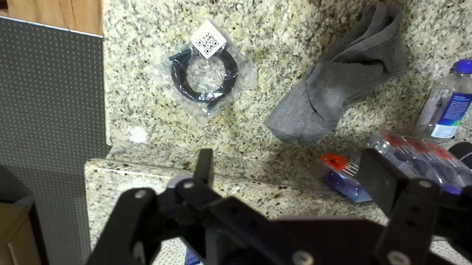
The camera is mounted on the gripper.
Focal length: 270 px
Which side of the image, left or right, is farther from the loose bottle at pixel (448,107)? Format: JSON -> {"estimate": "left"}
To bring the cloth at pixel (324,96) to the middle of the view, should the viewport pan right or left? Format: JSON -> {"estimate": "right"}
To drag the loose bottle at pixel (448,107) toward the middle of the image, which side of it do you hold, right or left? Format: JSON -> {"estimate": "left"}
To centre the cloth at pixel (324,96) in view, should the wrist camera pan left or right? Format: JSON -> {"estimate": "right"}
